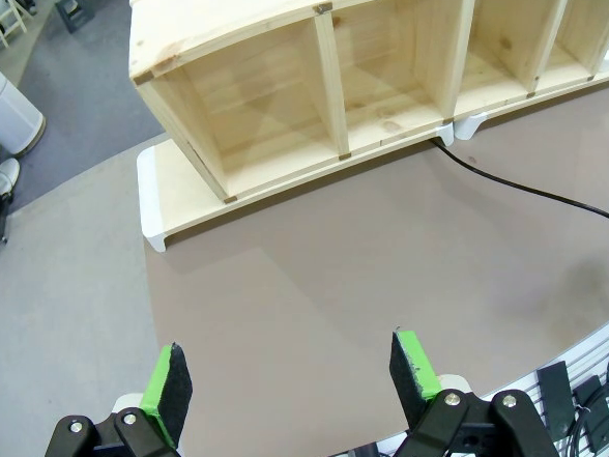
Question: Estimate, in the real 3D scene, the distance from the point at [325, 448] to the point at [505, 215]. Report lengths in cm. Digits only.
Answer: 45.3

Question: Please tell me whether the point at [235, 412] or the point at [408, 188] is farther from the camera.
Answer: point at [408, 188]

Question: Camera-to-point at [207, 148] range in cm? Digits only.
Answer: 54.0

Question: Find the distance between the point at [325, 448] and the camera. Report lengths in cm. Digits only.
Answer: 46.2

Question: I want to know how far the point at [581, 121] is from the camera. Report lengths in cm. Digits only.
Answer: 59.6

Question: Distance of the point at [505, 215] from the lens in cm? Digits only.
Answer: 55.2

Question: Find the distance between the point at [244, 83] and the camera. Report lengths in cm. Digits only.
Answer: 61.4

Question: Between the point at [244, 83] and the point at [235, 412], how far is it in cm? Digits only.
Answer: 53.5

